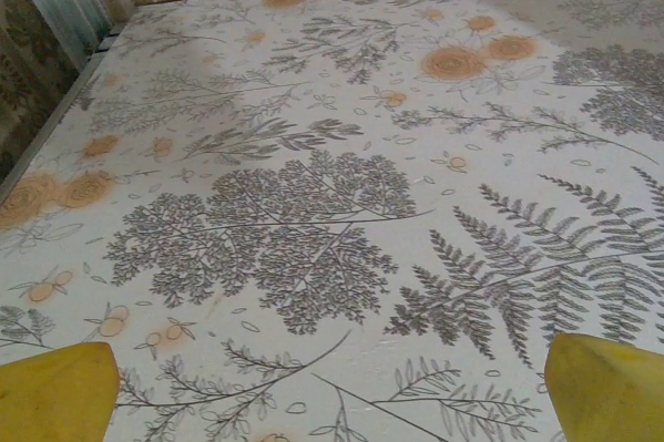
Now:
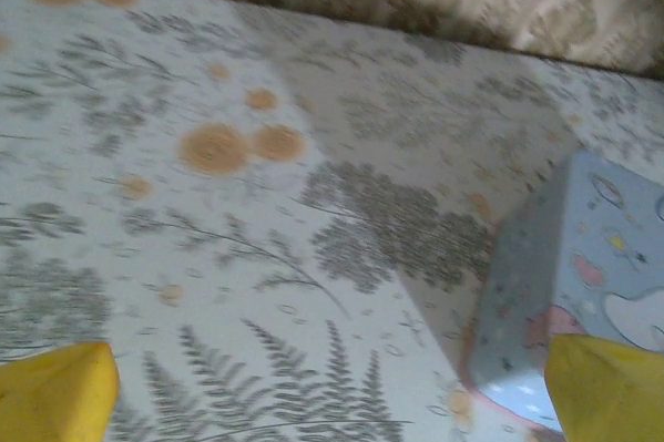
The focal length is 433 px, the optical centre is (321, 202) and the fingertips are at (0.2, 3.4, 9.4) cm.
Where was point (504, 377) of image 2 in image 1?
out of view
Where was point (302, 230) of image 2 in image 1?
[567, 103]
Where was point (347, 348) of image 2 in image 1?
out of view
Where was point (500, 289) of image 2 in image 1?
out of view
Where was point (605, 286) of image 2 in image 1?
out of view
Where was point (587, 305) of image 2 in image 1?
out of view
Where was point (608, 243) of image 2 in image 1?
out of view
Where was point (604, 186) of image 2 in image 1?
out of view
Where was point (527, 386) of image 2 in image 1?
out of view
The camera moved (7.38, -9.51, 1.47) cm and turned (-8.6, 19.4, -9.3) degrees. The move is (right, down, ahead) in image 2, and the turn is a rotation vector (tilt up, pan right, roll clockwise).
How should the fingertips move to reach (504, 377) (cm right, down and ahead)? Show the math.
Same point in image 1: out of view, so can't triangulate
Estimated depth: about 19.4 cm
Right of the camera = (x - centre x) * depth / focal length = (504 - 321) * 19.4 / 433 = 8.2 cm
Down from the camera = (y - centre y) * depth / focal length = (377 - 202) * 19.4 / 433 = 7.8 cm
Offset = (right, down, depth) - fingertips = (8.2, 7.8, 19.4) - (0.2, 3.4, 9.4) = (8.0, 4.4, 10.0) cm
Is that point where the fingertips would close? no
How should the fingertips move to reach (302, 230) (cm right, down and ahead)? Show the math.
Same point in image 1: (567, 103)
Lens distortion: small
Without the rotation = (567, 103) rotated by (8.6, -19.4, 9.3) degrees = (421, 76)
Shift in y = 76 - 230 = -154 px
Pixels from centre = 76 - 202 = -126 px
Depth = (focal length * move down - pixels from centre * move ahead) / shift = (433 * (-9.51) - (-126) * 1.47) / (-154) = (-4117.83 - (-185.22)) / (-154) = -3932.61 / (-154) = 25.5 cm
Right of the camera = (x - centre x) * depth / focal length = (302 - 321) * 25.5 / 433 = -1.1 cm
Down from the camera = (y - centre y) * depth / focal length = (230 - 202) * 25.5 / 433 = 1.6 cm
Offset = (right, down, depth) - fingertips = (-1.1, 1.6, 25.5) - (0.2, 3.4, 9.4) = (-1.3, -1.8, 16.1) cm
Is that point where the fingertips would close? no
